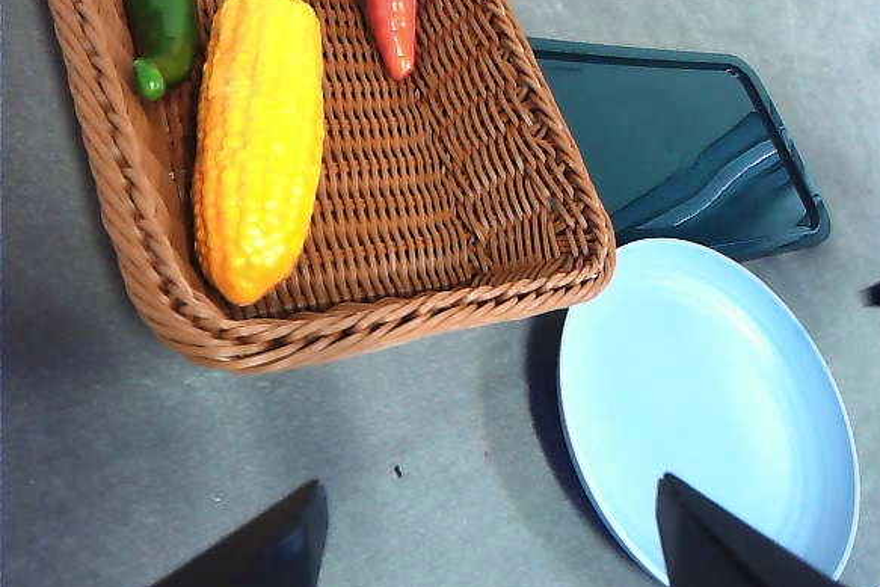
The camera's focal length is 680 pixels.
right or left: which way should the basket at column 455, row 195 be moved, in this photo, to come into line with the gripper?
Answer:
Right
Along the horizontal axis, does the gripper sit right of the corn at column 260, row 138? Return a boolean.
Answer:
True
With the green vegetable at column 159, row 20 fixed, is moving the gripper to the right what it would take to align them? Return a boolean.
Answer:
False
